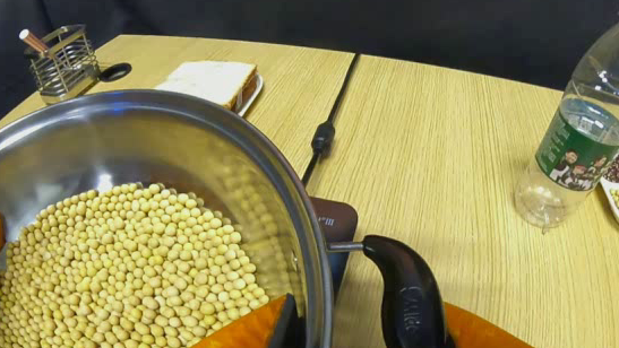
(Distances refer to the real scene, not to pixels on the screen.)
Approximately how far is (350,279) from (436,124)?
226 millimetres

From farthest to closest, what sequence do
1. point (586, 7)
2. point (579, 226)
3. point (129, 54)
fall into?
point (129, 54)
point (586, 7)
point (579, 226)

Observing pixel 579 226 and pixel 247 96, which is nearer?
pixel 579 226

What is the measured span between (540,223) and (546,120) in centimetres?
19.0

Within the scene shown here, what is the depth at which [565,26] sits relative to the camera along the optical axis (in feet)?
1.305

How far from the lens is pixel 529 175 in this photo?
26.8 centimetres

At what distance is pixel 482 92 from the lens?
42.9cm

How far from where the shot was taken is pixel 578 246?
9.66 inches

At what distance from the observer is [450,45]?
50.1 centimetres

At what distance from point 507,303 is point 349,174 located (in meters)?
0.187

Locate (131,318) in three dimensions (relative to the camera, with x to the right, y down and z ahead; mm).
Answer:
(-96, 88, 162)

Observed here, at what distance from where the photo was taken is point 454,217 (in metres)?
0.288

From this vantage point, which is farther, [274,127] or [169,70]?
[169,70]

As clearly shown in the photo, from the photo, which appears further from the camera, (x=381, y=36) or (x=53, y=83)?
(x=381, y=36)

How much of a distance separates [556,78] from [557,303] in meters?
0.446

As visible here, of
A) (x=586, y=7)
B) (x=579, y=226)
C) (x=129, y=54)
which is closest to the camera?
(x=579, y=226)

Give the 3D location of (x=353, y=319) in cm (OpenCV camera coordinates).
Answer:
(2.7, 11.3, 22.8)

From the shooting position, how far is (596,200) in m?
0.276

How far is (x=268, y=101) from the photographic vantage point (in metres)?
0.417

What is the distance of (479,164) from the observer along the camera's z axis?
0.332m

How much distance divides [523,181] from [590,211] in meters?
0.088

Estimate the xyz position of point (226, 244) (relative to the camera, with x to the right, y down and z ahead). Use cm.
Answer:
(-4.8, 4.6, 20.0)

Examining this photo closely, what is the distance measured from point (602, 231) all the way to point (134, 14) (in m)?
0.839
